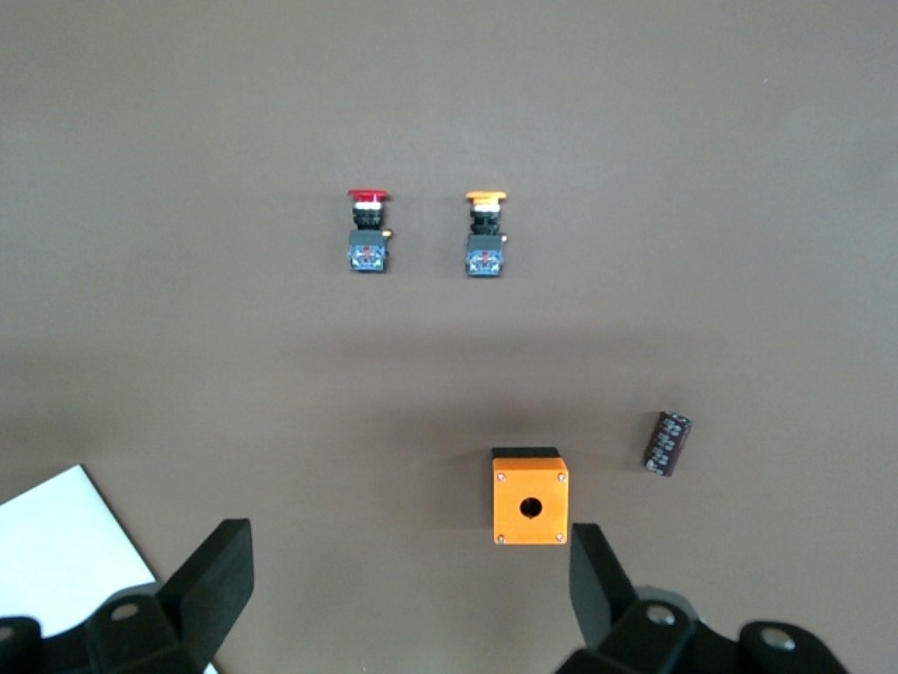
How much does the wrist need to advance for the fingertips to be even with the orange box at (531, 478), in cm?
35.1cm forward.
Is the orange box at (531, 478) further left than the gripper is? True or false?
False
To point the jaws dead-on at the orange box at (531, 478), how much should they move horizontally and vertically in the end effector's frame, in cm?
9.0cm right, 11.7cm down.
